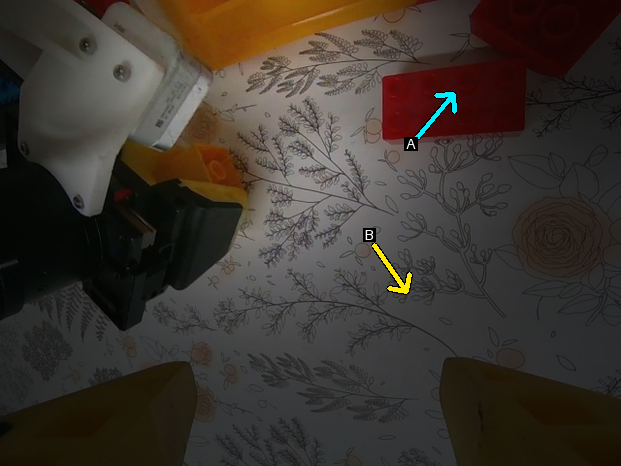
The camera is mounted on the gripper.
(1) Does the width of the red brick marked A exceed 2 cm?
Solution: Yes
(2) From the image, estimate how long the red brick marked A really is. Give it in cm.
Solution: 6.3 cm
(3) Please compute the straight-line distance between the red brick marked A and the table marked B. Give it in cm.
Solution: 10.4 cm
